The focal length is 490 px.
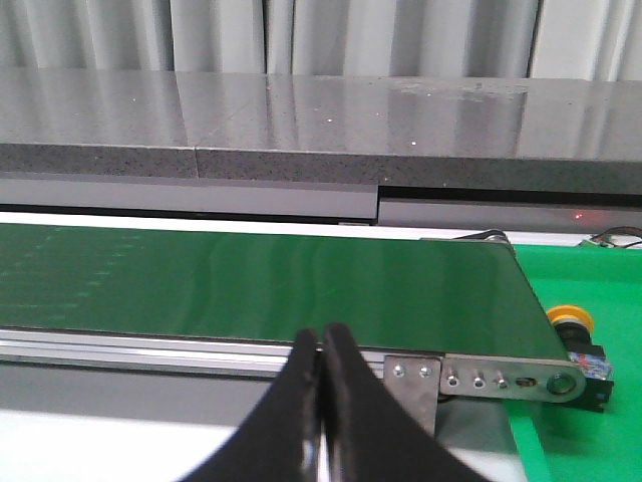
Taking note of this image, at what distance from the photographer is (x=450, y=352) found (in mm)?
289

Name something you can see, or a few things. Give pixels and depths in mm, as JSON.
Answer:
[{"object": "button", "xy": [577, 335], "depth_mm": 363}, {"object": "green conveyor belt", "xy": [261, 282], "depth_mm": 363}]

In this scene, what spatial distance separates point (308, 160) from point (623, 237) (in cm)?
36.6

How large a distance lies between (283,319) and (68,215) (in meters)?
0.45

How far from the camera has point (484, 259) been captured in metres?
0.39

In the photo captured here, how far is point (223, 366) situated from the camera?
310 millimetres

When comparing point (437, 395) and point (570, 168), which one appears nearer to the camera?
point (437, 395)

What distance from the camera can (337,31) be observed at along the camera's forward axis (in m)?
1.03

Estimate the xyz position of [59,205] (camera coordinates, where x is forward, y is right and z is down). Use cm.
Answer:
(64.3, -34.5, -3.3)

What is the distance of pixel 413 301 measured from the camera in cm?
33.9

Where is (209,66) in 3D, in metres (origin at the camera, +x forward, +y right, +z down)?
(1.083, -0.254, -0.359)

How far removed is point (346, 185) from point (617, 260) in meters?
0.29

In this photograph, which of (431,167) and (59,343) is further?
(431,167)

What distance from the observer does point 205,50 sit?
3.500ft

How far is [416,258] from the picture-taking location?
0.39 metres

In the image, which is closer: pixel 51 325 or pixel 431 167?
pixel 51 325

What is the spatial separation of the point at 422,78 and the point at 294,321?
2.757 ft

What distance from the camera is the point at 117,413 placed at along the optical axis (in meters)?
0.34
